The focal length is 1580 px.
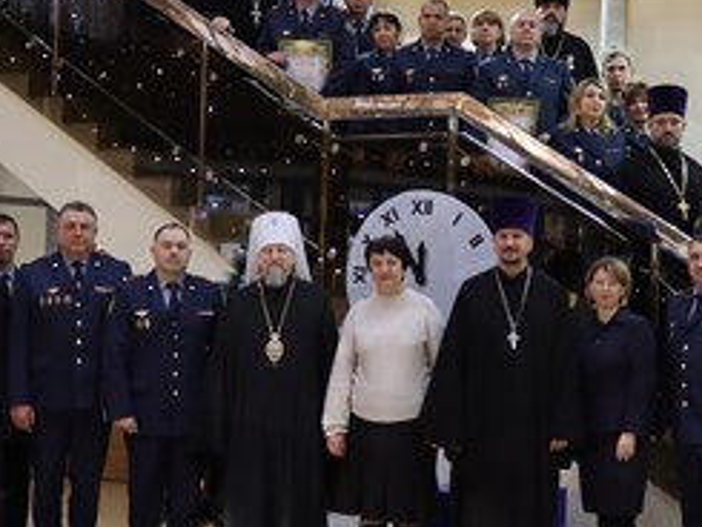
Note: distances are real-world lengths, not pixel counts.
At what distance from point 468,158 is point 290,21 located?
217 cm

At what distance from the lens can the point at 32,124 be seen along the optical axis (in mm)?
8923

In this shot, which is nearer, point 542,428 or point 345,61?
point 542,428

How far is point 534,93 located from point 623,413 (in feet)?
8.36

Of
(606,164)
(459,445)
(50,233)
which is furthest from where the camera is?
(50,233)

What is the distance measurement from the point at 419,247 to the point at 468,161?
45 centimetres

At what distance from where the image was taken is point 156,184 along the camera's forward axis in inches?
328

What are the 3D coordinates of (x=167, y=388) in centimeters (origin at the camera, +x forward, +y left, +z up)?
(668, 76, -52)

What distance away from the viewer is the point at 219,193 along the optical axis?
8.08 m

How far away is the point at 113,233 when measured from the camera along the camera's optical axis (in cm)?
842

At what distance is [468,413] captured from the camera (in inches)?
255

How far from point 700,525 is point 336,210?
7.70 feet

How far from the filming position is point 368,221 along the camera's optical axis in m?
7.40

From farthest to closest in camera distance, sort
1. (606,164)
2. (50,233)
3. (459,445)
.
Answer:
(50,233), (606,164), (459,445)

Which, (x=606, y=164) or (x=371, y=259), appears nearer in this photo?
(x=371, y=259)

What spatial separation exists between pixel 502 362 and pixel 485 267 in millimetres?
705

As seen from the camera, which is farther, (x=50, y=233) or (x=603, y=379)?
(x=50, y=233)

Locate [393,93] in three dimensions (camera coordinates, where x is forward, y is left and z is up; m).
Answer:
(8.51, -0.23, 0.92)

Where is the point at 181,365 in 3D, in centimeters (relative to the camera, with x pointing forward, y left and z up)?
(670, 71, -43)

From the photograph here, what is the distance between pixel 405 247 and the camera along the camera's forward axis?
261 inches

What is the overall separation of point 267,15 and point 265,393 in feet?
10.7

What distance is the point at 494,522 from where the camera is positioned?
6.40 m

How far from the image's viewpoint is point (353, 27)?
9.28 metres
